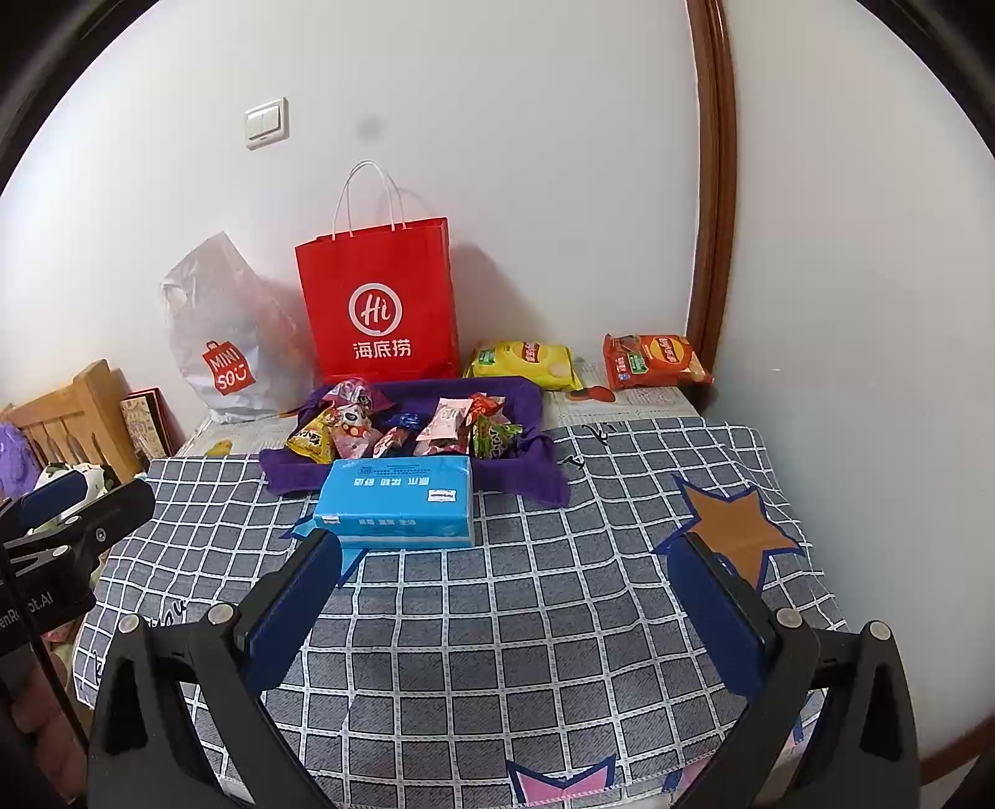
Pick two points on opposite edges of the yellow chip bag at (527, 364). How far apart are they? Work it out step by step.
Real span ≈ 16.4 cm
Edge pixels: (474, 357), (573, 370)
Span in the image = √((573 − 474)² + (370 − 357)²) = 100 px
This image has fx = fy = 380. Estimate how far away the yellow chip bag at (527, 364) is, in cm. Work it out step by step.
Distance from the camera = focal length × real span ÷ span in the image = 380 × 16.4 ÷ 100 = 62.3 cm
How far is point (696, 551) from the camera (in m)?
0.090
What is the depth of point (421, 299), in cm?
52.0
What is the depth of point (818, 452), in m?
0.398
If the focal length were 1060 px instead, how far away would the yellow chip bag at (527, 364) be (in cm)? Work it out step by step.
Distance from the camera = focal length × real span ÷ span in the image = 1060 × 16.4 ÷ 100 = 173.8 cm
